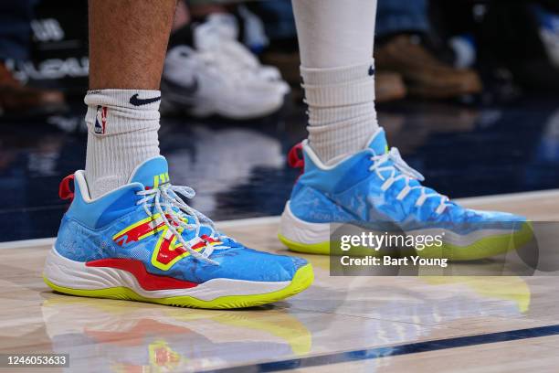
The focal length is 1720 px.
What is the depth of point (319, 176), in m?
2.32
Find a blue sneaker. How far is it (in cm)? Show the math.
Pixel: (161, 250)
Opposite edges: (60, 226), (309, 284)
Size in pixels = √((309 - 60)² + (284 - 226)²) = 256 px
Physical size ≈ 29.9 cm
Depth = focal length · physical size / size in pixels = 1720 · 29.9 / 256 = 200.9 cm
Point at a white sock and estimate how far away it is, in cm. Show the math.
Pixel: (119, 135)
Opposite edges: (94, 197), (134, 90)
Size in pixels = √((134 - 94)² + (197 - 90)²) = 114 px
Physical size ≈ 13.6 cm
Depth = focal length · physical size / size in pixels = 1720 · 13.6 / 114 = 205.2 cm
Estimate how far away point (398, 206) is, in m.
2.28
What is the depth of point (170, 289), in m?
1.99
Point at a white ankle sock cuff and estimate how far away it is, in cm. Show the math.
Pixel: (121, 111)
Opposite edges: (86, 114), (158, 108)
Size in pixels = √((158 - 86)² + (114 - 108)²) = 72 px
Physical size ≈ 8.5 cm
Depth = focal length · physical size / size in pixels = 1720 · 8.5 / 72 = 203.1 cm
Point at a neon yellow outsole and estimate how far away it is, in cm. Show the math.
Pixel: (191, 302)
Opposite edges: (50, 287), (310, 285)
Size in pixels = √((310 - 50)² + (287 - 285)²) = 260 px
Physical size ≈ 29.6 cm
Depth = focal length · physical size / size in pixels = 1720 · 29.6 / 260 = 195.8 cm
